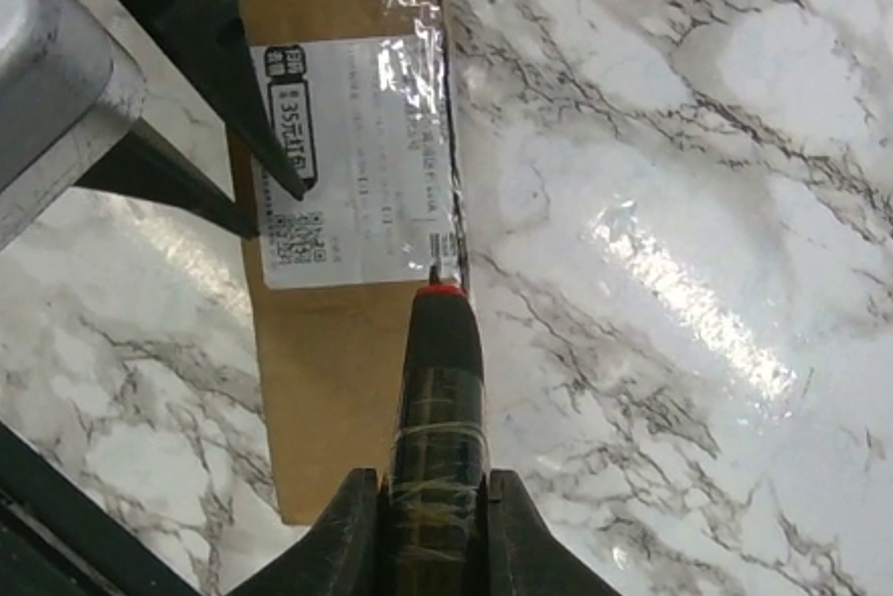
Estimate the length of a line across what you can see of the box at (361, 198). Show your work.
True span ≈ 6.2 cm
Endpoints: (258, 208), (452, 191)
Span in pixels = √((452 − 258)² + (208 − 191)²) = 195 px
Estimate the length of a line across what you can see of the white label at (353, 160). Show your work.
True span ≈ 7.4 cm
Endpoints: (346, 42), (361, 282)
Span in pixels = √((361 − 346)² + (282 − 42)²) = 240 px
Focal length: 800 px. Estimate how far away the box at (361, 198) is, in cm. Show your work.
Depth = focal length × true span ÷ span in pixels = 800 × 6.2 ÷ 195 = 25.4 cm
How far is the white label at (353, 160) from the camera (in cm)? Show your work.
Depth = focal length × true span ÷ span in pixels = 800 × 7.4 ÷ 240 = 24.7 cm
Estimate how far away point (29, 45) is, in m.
0.081
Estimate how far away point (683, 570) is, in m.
0.353
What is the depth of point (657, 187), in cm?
32.2
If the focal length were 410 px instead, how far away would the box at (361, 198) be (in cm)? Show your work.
Depth = focal length × true span ÷ span in pixels = 410 × 6.2 ÷ 195 = 13.0 cm
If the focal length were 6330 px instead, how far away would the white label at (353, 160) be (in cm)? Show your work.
Depth = focal length × true span ÷ span in pixels = 6330 × 7.4 ÷ 240 = 195.2 cm
